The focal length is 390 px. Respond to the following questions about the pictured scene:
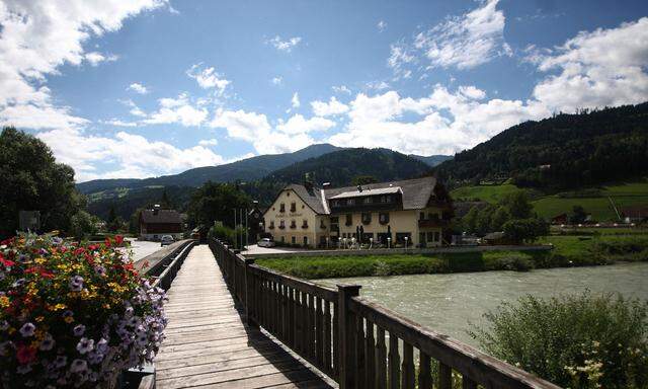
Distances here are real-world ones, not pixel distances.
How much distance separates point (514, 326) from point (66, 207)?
34.4 meters

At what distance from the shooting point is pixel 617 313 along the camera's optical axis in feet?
24.8

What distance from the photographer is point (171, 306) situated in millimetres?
8531

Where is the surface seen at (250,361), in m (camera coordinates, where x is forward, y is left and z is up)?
(4.88, 0.92, -2.10)

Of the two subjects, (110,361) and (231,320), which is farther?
(231,320)

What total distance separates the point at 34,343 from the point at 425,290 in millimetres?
23388

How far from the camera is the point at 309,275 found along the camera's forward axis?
2883 cm

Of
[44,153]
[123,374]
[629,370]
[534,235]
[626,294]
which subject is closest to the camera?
[123,374]

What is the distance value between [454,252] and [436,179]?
10503mm

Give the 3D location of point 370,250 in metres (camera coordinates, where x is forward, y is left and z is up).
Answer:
(34.34, -4.08, -4.98)

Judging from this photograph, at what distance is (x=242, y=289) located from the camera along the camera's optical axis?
7.75m

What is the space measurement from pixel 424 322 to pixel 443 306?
4.03 m

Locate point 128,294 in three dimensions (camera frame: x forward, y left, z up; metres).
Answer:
(2.93, 1.48, -0.75)

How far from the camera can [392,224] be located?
143ft

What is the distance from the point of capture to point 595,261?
37.9 m

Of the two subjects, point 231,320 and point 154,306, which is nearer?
point 154,306

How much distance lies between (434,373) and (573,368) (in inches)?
84.5

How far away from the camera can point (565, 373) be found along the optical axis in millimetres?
6680

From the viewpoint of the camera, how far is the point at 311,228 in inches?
1909

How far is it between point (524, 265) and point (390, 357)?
118ft

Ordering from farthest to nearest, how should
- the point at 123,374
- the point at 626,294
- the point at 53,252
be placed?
1. the point at 626,294
2. the point at 123,374
3. the point at 53,252

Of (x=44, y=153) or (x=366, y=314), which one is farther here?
(x=44, y=153)

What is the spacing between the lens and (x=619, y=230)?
186 ft
